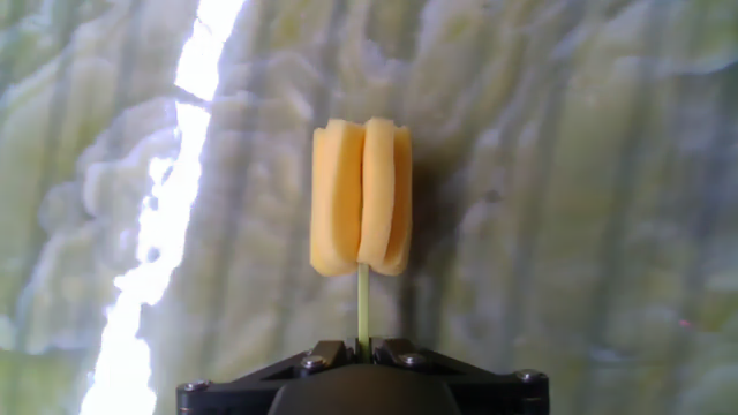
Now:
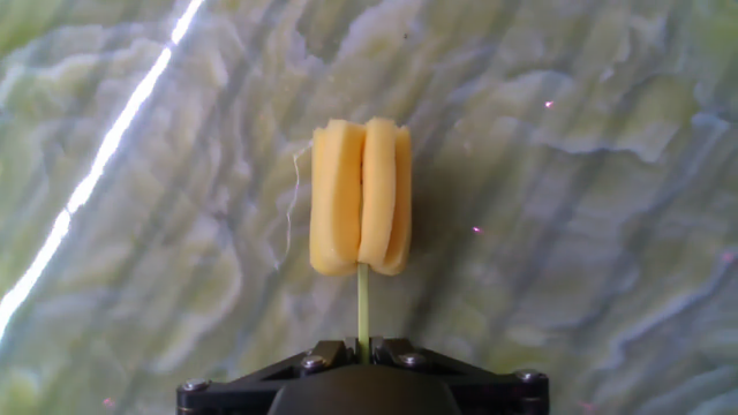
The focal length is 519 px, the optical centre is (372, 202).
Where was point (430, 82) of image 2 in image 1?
[526, 46]
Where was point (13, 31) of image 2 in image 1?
[74, 130]
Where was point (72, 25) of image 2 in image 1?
[133, 106]
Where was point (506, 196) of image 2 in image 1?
[649, 140]
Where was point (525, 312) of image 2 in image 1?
[708, 258]
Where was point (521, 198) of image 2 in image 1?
[666, 138]
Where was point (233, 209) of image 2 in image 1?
hidden
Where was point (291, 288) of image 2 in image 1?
[444, 306]
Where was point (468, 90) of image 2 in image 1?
[571, 42]
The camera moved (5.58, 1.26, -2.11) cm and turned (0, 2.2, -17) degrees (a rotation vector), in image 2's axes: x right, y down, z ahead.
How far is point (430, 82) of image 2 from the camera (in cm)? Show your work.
Match in image 1: (526, 46)
Lens distortion: small
With the camera's turn undone = (526, 46) rotated by (0, -2.2, 17) degrees = (543, 96)
Shift in x = 543 - 430 = 113 px
Pixels from centre = 543 - 372 = 171 px
Depth = (focal length * move right - pixels from centre * move ahead) / shift = (519 * 5.58 - 171 * (-2.11)) / 113 = (2896.02 - (-360.81)) / 113 = 3256.83 / 113 = 28.8 cm
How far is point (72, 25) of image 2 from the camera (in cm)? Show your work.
Match in image 1: (133, 106)
Lens distortion: small
With the camera's turn undone = (133, 106) rotated by (0, -2.2, 17) degrees = (148, 35)
Shift in x = 148 - 72 = 76 px
Pixels from centre = 148 - 372 = -224 px
Depth = (focal length * move right - pixels from centre * move ahead) / shift = (519 * 5.58 - (-224) * (-2.11)) / 76 = (2896.02 - 472.64) / 76 = 2423.38 / 76 = 31.9 cm
